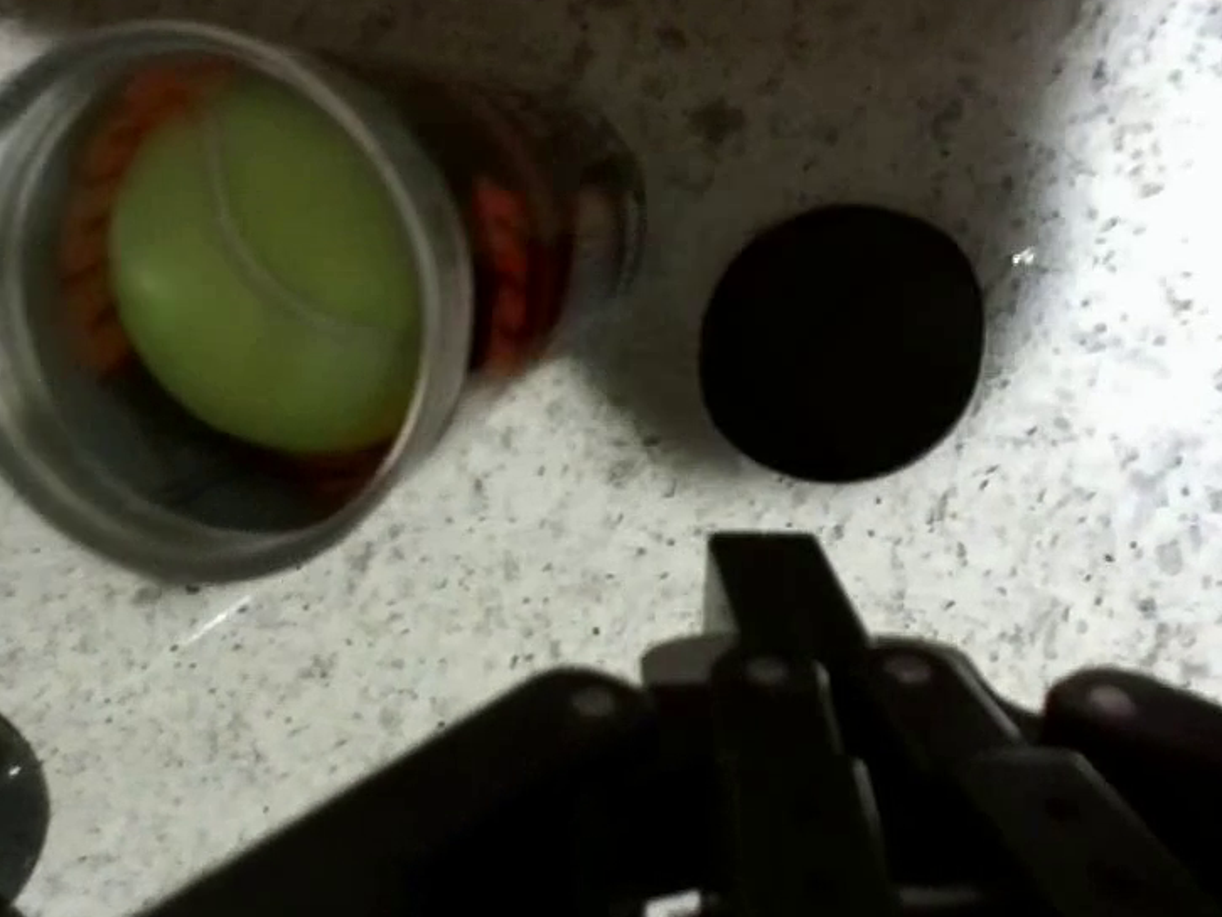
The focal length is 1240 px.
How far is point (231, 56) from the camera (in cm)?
16.8
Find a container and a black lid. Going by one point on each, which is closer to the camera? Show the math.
Container: at (184, 150), depth ≈ 18.4 cm
Black lid: at (843, 316), depth ≈ 34.8 cm
Depths: 18.4 < 34.8
Closer: container
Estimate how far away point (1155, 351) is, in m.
0.336
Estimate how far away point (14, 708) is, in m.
0.466
